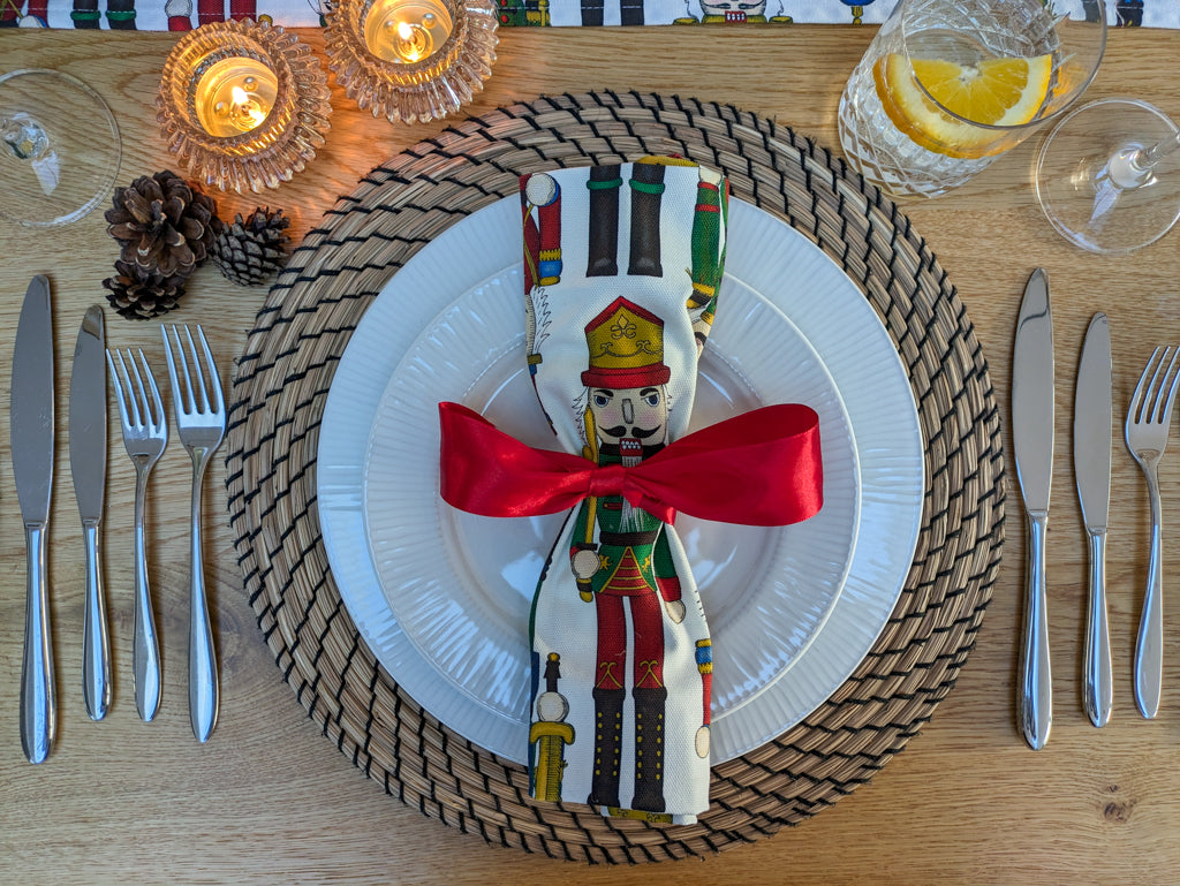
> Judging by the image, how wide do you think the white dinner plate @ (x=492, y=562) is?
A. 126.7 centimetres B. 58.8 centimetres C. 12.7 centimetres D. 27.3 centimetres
D. 27.3 centimetres
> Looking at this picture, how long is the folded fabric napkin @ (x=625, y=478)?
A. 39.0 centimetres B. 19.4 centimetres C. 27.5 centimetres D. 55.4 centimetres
C. 27.5 centimetres
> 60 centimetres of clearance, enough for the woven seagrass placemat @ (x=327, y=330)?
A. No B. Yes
B. Yes
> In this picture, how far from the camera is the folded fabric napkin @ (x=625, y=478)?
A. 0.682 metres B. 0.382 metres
B. 0.382 metres
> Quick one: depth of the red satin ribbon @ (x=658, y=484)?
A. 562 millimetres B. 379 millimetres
B. 379 millimetres
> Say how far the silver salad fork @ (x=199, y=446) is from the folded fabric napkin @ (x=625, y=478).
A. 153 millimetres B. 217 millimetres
B. 217 millimetres
